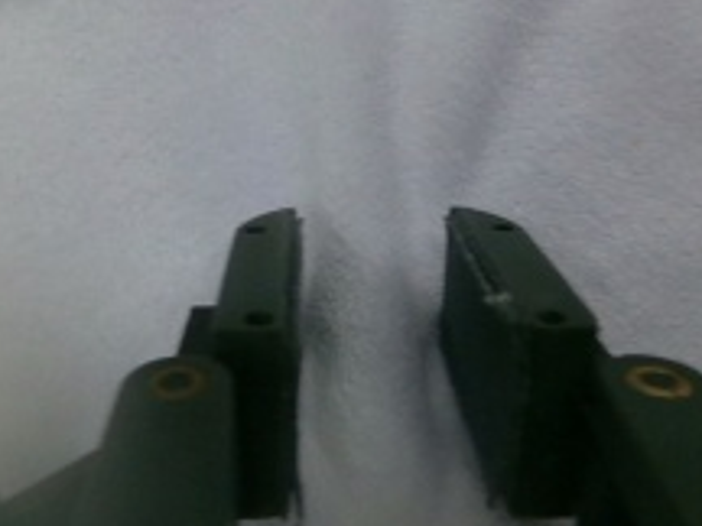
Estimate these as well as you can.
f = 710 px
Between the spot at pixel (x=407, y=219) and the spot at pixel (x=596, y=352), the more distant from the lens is the spot at pixel (x=407, y=219).
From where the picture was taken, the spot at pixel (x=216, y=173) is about 133 mm away.
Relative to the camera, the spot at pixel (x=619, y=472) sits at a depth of 66 mm.
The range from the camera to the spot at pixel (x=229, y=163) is 134 mm.
